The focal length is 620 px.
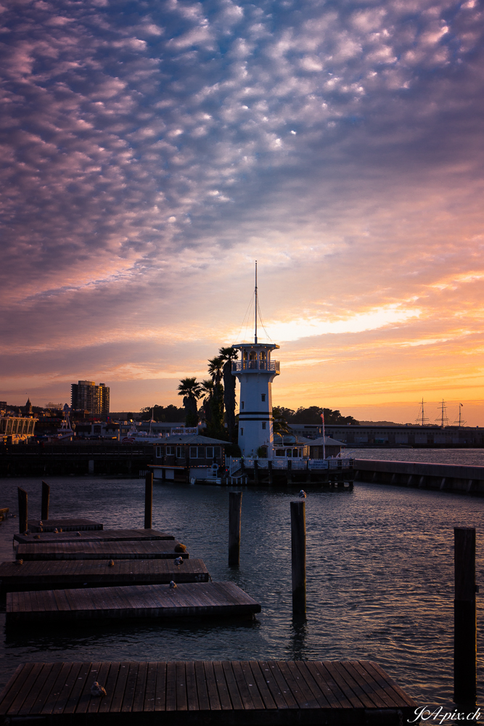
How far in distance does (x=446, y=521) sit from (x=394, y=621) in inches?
862

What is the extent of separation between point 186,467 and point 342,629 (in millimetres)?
46316

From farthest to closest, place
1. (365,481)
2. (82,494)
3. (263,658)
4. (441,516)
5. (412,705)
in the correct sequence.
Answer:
(365,481)
(82,494)
(441,516)
(263,658)
(412,705)

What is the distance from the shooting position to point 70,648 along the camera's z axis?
14906 mm

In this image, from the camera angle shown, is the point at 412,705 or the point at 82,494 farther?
the point at 82,494

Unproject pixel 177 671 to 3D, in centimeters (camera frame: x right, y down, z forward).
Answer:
(-116, 555, 1118)

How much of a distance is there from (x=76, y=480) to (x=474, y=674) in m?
62.7

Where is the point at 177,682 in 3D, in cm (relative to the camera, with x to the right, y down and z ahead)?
(-112, 553, 1076)

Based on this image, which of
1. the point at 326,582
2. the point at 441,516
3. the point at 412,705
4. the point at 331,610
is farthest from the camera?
the point at 441,516

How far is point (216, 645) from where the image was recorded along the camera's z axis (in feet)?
49.8

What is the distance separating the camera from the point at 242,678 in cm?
1091

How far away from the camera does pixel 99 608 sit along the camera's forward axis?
632 inches

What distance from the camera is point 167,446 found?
6838cm

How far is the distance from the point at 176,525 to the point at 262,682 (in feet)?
80.7

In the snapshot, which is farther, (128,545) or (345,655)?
(128,545)

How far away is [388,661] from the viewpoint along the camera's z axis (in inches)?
571

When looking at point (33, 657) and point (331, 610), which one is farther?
point (331, 610)

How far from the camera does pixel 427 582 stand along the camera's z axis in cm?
2200

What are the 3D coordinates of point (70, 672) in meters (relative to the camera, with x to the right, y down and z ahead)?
(-3.03, 5.48, 10.99)

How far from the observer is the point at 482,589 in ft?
68.0

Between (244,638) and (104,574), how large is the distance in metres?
5.94

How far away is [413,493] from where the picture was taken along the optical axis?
55.9 metres

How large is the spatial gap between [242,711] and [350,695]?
186cm
